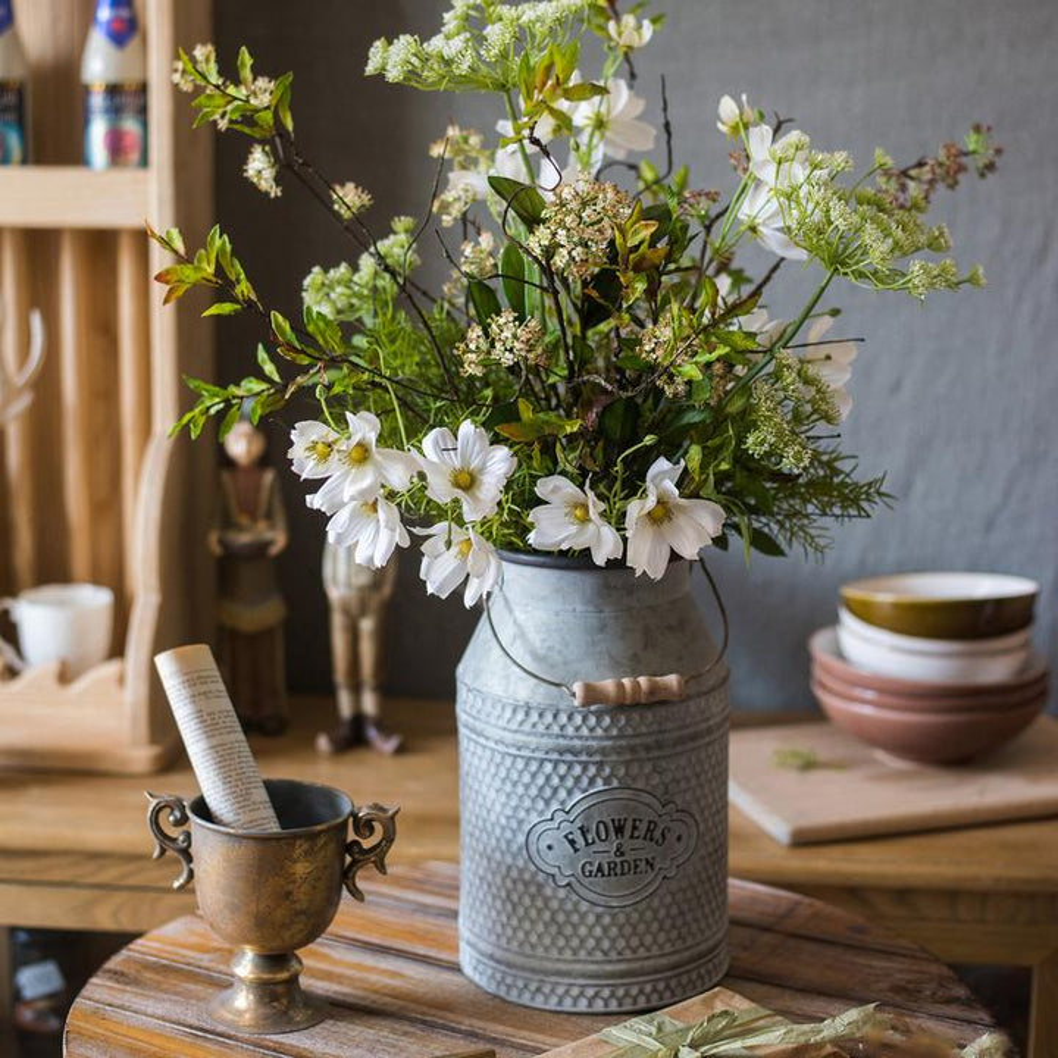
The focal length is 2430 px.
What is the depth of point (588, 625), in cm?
148.0
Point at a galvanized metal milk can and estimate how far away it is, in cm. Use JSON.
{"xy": [594, 792], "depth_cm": 148.1}
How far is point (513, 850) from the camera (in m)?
1.505
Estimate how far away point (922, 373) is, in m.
2.132
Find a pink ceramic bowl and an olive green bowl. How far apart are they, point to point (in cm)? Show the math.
Pink ceramic bowl: at (911, 688), depth ≈ 191.8 cm
Olive green bowl: at (944, 604), depth ≈ 192.1 cm
Difference across the image ≈ 7.1 cm
Depth difference = 192.1 - 191.8 = 0.3 cm
Distance = √(difference across the image² + depth difference²) = √(7.1² + 0.3²) = 7.1 cm
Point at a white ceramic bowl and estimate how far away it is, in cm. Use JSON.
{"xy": [930, 661], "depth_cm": 192.1}
